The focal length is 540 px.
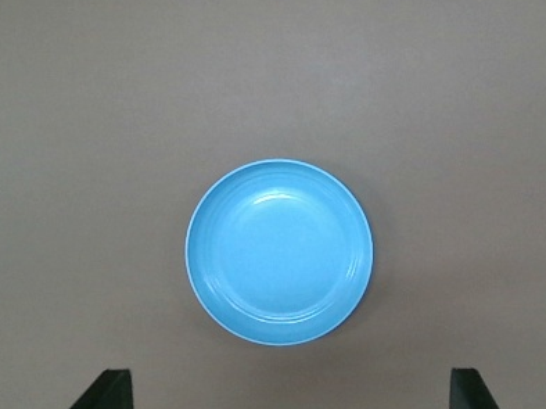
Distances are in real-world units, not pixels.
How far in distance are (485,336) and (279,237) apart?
0.822ft

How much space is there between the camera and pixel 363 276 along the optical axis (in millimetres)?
564

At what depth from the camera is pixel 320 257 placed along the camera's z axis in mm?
582

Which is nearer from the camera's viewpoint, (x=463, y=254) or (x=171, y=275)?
(x=463, y=254)

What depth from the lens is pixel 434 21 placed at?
55.5 centimetres

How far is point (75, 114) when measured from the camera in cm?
61.0

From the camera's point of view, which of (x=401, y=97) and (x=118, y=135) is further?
(x=118, y=135)

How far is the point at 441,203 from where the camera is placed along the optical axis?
569mm

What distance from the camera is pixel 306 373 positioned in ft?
1.974

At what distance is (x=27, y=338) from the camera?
63.7 cm

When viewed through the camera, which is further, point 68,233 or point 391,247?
point 68,233

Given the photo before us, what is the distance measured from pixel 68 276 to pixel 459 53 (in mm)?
495

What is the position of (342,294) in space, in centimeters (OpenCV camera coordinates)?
(7.5, 9.6, 57.3)

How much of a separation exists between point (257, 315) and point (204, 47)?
29.6 cm

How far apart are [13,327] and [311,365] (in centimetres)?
33.7

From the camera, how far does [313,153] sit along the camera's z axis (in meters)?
0.582

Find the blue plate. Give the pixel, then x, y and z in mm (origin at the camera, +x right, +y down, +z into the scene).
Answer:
(279, 251), at (8, 50, 588)

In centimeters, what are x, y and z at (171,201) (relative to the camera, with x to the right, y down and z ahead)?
(-11.0, -0.4, 60.5)
